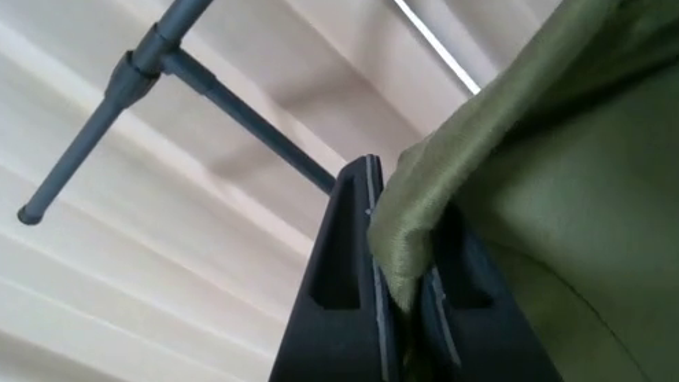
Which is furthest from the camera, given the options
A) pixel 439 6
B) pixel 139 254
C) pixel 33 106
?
pixel 139 254

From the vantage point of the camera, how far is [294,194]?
2.546 ft

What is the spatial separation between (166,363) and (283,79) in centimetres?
86.1

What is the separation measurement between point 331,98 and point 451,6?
0.21m

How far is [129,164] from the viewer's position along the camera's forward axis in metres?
0.74

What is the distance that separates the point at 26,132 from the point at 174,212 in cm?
25.4

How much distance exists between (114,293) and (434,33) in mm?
825

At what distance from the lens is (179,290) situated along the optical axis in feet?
3.15

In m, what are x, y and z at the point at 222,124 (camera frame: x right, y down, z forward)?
(-0.177, -0.101, 0.687)

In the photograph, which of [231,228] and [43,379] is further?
[43,379]

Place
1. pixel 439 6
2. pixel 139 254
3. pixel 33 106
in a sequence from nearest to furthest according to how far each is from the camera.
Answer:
1. pixel 439 6
2. pixel 33 106
3. pixel 139 254

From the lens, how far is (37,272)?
0.92m

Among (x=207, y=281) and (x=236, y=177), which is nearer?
(x=236, y=177)

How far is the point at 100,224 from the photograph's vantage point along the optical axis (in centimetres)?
83.6

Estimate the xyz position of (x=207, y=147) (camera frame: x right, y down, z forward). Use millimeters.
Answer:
(-206, -68, 709)

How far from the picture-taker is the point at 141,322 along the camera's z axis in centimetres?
102.9

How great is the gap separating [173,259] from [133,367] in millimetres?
449

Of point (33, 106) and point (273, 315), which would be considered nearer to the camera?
point (33, 106)

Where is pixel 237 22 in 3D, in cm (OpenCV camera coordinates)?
(-13.2, -21.8, 58.7)

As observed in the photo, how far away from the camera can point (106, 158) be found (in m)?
0.74

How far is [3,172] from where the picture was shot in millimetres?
762

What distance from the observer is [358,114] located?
69.6 centimetres

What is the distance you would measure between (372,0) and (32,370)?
3.732 feet
